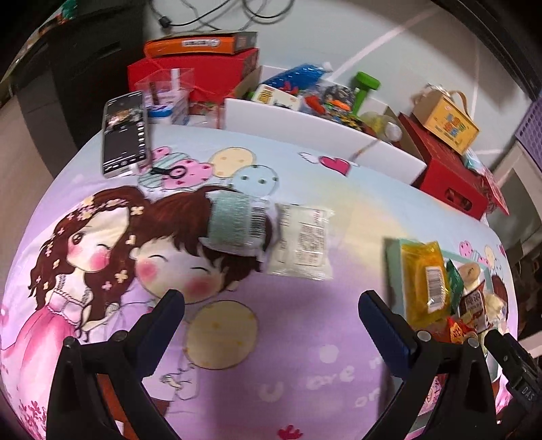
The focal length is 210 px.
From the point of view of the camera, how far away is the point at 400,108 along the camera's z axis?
483mm

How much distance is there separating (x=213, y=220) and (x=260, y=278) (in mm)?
72

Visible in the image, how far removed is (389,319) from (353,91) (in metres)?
0.614

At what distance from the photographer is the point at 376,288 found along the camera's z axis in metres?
0.211

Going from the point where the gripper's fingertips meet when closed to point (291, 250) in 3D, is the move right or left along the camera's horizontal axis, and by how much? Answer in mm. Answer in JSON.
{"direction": "right", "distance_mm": 22}

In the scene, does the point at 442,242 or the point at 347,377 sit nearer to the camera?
the point at 347,377

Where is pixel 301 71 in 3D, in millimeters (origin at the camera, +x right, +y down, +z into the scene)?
(81, -419, 418)

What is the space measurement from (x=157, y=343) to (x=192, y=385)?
108 millimetres

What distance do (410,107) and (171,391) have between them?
83.9 centimetres

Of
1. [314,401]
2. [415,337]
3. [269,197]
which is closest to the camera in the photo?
[415,337]

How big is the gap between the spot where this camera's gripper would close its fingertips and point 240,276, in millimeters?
69

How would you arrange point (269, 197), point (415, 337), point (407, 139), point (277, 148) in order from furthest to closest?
point (407, 139), point (277, 148), point (269, 197), point (415, 337)

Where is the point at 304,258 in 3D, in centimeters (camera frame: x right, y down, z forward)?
(3.4, 2.5, 20.3)

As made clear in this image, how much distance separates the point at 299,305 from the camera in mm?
189

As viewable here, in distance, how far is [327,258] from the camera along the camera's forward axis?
22.1 cm

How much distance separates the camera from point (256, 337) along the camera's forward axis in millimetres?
167

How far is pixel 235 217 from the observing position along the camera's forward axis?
19.7 cm

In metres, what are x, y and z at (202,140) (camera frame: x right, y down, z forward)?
(-0.105, -0.143, 0.288)

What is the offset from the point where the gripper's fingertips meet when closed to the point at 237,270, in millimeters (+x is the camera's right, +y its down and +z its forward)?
(-31, 2, 65)

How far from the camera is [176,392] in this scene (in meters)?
0.128

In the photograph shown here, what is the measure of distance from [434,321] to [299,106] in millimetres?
505

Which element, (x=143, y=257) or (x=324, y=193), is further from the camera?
(x=324, y=193)

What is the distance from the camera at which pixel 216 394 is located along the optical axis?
0.134m

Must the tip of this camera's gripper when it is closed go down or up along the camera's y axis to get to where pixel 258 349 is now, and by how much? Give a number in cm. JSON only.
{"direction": "down", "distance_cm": 6.7}

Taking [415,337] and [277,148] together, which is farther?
[277,148]

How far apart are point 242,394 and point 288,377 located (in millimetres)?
43

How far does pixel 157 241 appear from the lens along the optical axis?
0.192 metres
